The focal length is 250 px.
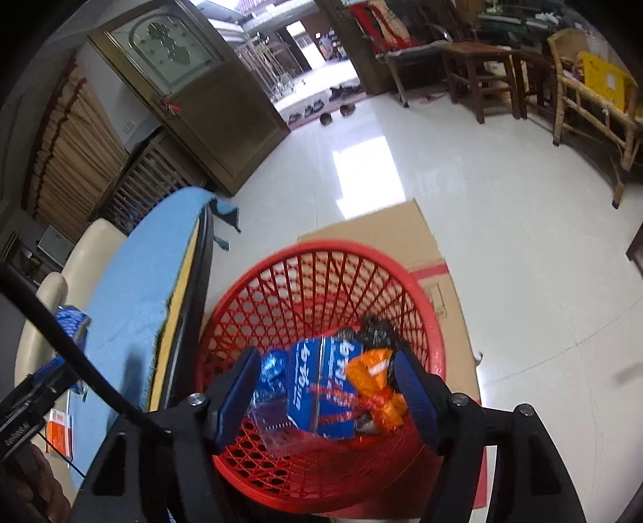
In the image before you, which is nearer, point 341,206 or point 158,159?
point 341,206

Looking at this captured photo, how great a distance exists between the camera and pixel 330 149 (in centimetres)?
154.4

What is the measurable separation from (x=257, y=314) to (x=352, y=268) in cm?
12.7

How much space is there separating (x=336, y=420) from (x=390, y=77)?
8.329 ft

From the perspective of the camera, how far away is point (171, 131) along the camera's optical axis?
127.2 cm

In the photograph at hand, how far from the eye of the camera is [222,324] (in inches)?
10.41

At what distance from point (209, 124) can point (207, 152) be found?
9.32 inches

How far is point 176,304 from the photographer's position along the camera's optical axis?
226 millimetres

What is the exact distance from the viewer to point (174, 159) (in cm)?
157.8

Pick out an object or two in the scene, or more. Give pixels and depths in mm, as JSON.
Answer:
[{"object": "basket", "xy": [321, 274], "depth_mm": 268}, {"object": "blue toothpaste carton", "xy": [321, 386], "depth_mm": 203}, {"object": "dark crumpled scrap", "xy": [377, 326], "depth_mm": 230}]

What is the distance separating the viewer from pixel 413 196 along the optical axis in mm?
994

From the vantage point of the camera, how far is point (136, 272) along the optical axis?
370 millimetres

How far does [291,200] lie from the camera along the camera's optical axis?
1.405 m

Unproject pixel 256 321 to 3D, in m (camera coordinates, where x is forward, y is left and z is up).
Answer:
(0.296, 0.085, -0.048)

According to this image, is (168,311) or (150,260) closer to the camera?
(168,311)

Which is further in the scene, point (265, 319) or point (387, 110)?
point (387, 110)

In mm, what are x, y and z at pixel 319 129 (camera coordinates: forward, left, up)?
(1845, 54, 1324)

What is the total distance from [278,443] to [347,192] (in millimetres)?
1184
